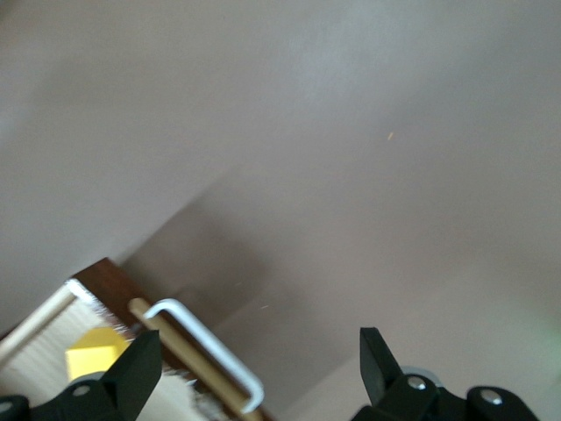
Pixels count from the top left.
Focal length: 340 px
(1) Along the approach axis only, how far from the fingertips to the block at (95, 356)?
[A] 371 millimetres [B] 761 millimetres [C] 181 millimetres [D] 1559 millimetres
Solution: C
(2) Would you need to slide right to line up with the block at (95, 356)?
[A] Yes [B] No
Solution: B
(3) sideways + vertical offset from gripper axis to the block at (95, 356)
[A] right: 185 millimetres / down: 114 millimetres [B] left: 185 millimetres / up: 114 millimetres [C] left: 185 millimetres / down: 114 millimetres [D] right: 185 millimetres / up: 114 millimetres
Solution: C
